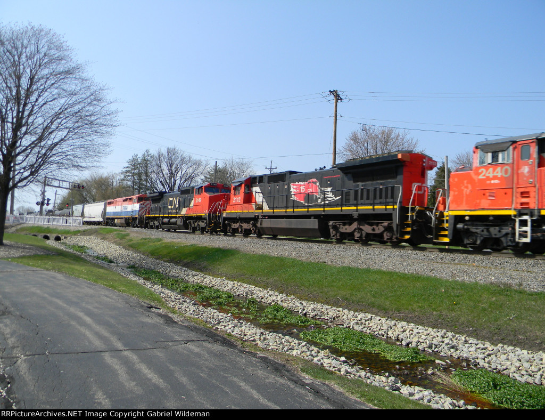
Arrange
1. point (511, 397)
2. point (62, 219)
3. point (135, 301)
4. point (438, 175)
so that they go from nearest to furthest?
point (511, 397)
point (135, 301)
point (438, 175)
point (62, 219)

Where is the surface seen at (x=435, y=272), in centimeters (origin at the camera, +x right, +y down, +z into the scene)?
(489, 186, 1075)

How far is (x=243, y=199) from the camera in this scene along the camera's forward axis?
24891 millimetres

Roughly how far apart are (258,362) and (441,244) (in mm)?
12012

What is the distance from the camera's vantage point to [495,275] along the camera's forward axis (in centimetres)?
977

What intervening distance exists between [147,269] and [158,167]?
57667 millimetres

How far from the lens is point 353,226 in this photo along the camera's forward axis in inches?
677

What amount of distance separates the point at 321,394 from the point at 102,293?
257 inches

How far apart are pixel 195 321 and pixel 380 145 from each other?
3383cm

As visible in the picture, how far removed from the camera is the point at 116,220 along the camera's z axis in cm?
4797

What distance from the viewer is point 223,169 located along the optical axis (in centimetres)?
7250

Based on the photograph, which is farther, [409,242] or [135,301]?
[409,242]

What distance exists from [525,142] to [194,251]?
51.5 feet

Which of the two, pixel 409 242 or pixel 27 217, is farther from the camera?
pixel 27 217

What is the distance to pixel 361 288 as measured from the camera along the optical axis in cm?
1088

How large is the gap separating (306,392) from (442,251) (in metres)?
11.4

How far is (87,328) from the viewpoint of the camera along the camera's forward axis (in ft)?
19.6

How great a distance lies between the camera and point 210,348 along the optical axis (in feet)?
19.1

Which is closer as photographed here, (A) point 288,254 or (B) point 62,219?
(A) point 288,254

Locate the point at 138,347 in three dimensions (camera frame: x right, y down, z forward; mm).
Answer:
(-1986, 2041, 5324)

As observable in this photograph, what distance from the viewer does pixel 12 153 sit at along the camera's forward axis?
16.1m

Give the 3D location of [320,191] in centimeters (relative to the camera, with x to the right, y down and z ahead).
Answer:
(258, -98, 1925)

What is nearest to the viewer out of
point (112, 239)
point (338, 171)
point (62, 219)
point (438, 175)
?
point (338, 171)
